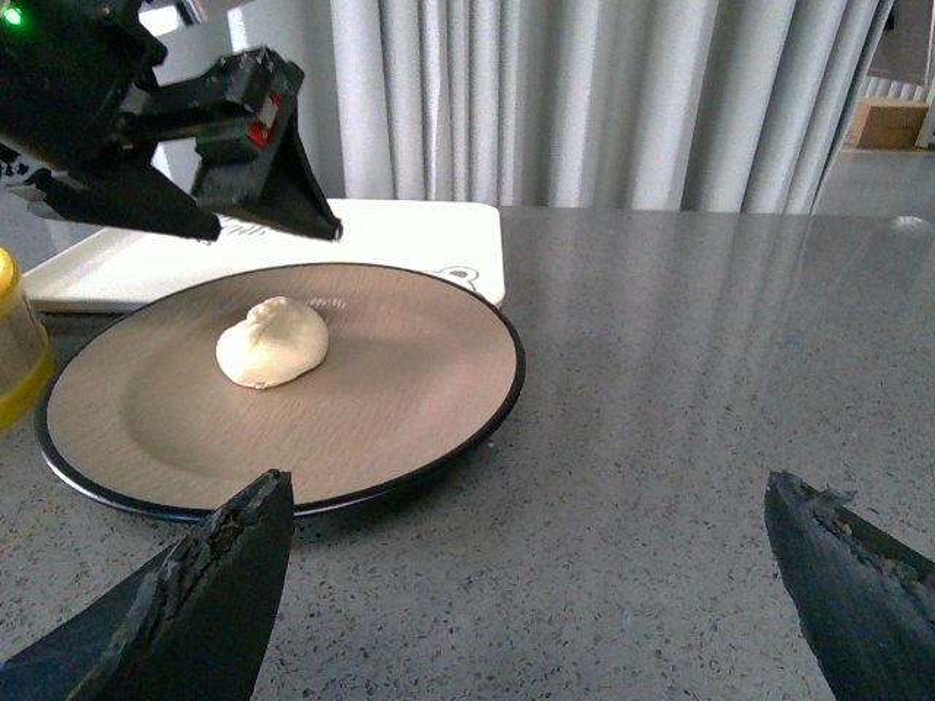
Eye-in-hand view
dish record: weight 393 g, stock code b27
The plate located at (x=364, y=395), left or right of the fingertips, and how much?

left: 0.062 m

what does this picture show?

it shows a brown dish with a cream, dumpling-shaped item in it on a speckled grey table, with dark gripper parts around the edges.

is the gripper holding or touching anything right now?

no, the gripper doesn't seem to be holding anything.

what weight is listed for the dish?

393 g

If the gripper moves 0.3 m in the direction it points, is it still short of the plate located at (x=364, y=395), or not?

no

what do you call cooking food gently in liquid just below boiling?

simmering

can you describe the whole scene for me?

a shallow brown dish with a dark rim sits on a speckled grey surface, with a small cream-coloured dumpling-like thing in it. behind it is a white flat item with some dark markings, and a pale grey curtain hangs at the back. dark gripper parts show at the edges, along with something yellow on the left.

